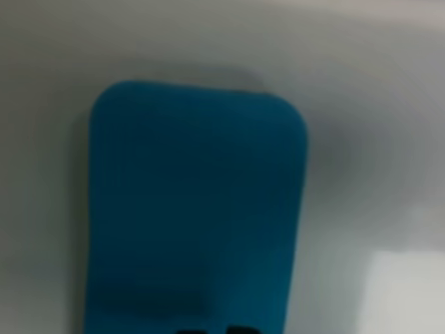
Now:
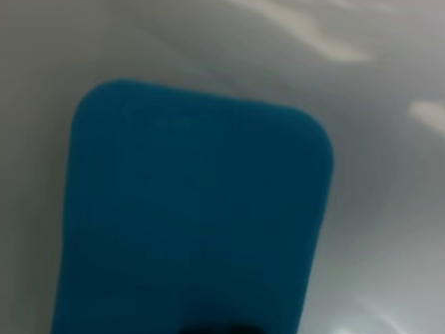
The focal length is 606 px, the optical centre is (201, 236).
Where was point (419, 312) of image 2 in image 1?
out of view
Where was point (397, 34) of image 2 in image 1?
out of view
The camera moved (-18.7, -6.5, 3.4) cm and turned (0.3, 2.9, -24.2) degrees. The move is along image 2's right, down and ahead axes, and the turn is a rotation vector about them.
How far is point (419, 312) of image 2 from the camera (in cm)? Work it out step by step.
Match in image 1: out of view, so can't triangulate
Depth ~ 15.6 cm
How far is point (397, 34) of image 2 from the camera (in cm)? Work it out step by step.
Match in image 1: out of view, so can't triangulate
Depth ~ 14.4 cm
